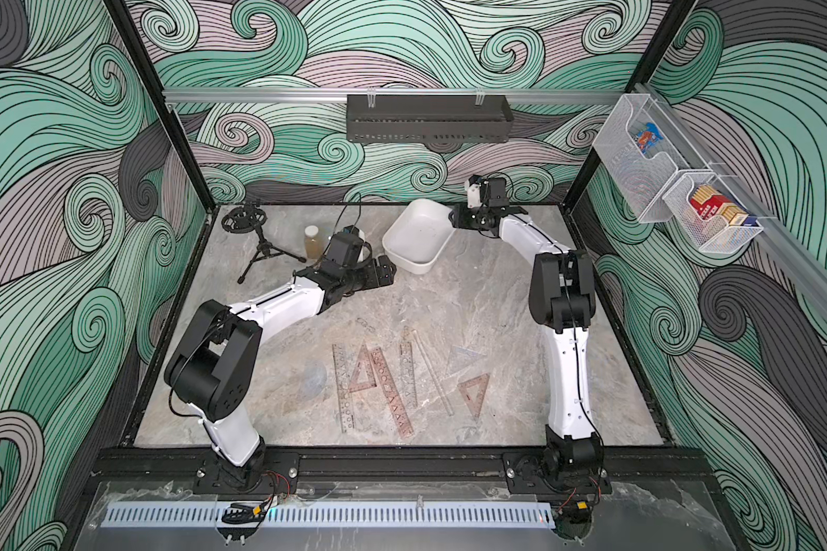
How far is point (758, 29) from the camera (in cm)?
68.0
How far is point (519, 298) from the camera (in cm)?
101.6
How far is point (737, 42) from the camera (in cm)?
71.0
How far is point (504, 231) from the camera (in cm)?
80.9
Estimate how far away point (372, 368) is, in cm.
88.7
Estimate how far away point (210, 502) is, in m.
0.721
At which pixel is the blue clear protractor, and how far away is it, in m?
(314, 375), 0.883 m
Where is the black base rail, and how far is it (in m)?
(113, 464), 0.763 m
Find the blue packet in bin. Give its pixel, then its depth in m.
(651, 133), 0.851 m
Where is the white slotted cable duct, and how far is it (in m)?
(520, 514), 0.712 m
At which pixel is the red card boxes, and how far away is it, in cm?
(708, 201), 67.8 cm
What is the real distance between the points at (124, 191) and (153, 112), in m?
0.244
